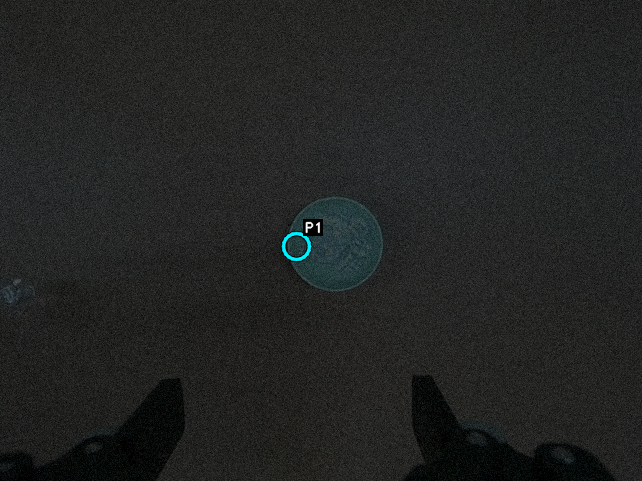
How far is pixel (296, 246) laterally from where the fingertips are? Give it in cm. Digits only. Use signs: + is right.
-2.5
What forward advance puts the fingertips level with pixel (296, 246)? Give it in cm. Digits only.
41.3
